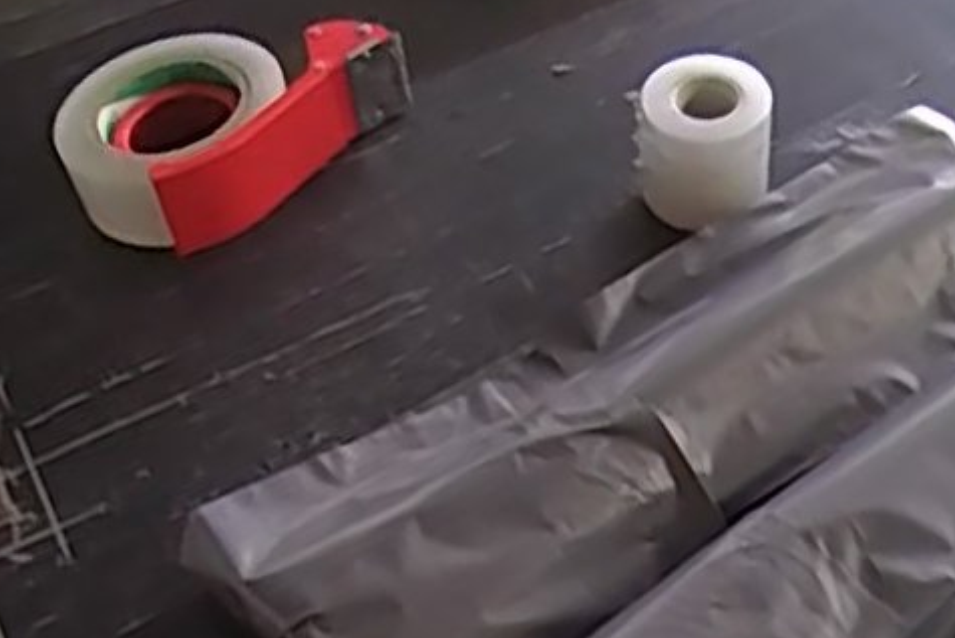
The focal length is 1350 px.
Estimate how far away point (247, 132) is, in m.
0.70
